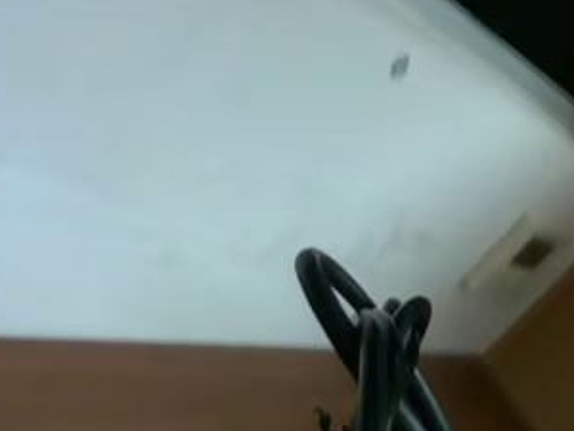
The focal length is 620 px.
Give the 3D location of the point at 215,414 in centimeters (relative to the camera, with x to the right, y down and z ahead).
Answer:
(-6.3, 18.0, 56.5)

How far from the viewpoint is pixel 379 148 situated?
0.547 m

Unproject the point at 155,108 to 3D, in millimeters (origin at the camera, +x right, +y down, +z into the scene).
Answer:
(-84, -70, 429)

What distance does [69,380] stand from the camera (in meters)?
0.510

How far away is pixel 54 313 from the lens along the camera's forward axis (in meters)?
0.517

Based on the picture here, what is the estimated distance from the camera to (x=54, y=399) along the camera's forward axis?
489 mm

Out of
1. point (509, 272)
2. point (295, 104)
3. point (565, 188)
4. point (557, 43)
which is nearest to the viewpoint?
point (295, 104)

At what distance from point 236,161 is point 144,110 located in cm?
8.7

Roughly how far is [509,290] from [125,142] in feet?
2.071

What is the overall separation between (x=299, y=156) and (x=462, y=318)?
46.9 cm

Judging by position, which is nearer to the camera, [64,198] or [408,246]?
[64,198]

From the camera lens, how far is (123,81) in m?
0.405

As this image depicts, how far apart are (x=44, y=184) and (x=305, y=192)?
206 millimetres

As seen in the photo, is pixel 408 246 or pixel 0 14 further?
pixel 408 246

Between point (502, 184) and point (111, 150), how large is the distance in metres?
0.426

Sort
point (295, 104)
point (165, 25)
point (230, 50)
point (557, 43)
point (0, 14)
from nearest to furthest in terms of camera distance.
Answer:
point (0, 14) → point (165, 25) → point (230, 50) → point (295, 104) → point (557, 43)

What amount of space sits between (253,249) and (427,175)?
18.5 centimetres

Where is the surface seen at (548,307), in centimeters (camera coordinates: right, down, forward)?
(41.1, 14.4, 92.7)

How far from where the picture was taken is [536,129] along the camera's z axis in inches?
24.83

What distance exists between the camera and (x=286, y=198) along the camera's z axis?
0.540m

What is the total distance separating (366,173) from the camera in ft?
1.843

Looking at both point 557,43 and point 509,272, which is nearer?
point 557,43

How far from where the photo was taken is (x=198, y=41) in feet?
1.336
